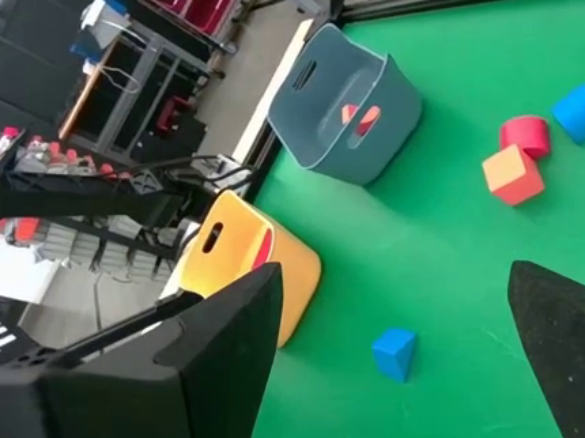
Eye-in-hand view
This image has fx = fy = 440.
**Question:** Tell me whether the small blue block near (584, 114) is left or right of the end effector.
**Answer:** Right

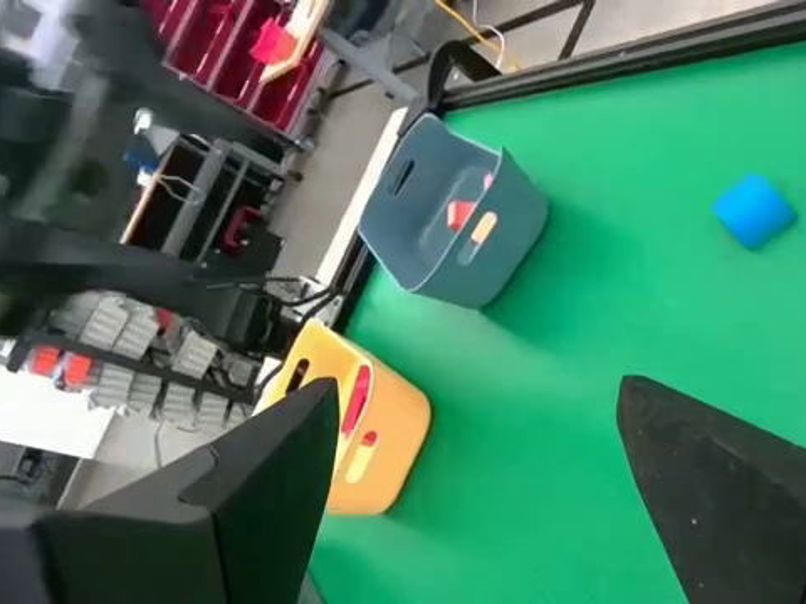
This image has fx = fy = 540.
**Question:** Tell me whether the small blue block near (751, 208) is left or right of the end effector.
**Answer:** Right

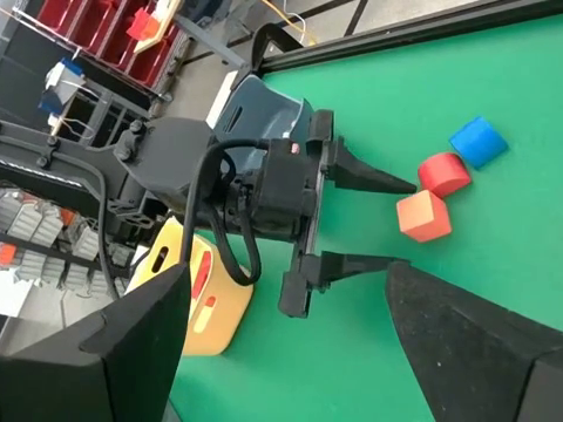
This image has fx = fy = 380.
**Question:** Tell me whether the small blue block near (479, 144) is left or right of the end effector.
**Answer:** Right

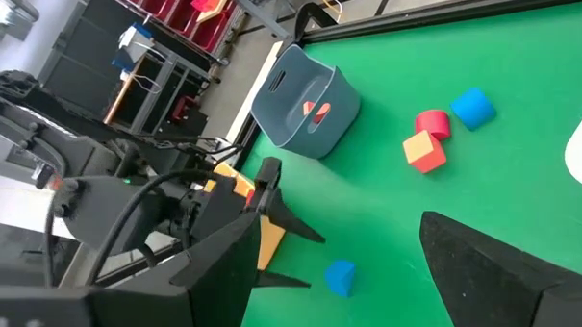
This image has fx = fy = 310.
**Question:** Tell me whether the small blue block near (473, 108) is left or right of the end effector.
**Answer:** Right

